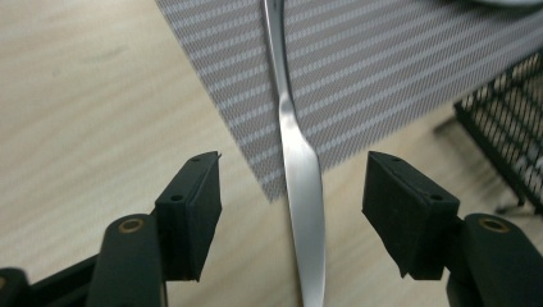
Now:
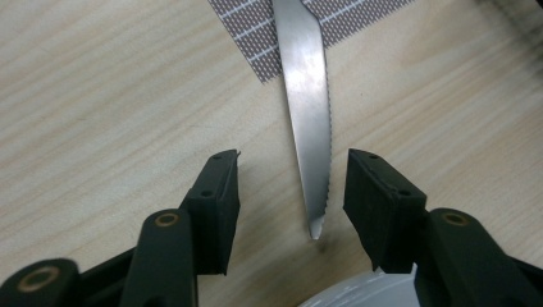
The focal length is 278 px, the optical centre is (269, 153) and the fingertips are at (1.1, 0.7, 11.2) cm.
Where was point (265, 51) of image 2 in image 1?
[266, 154]
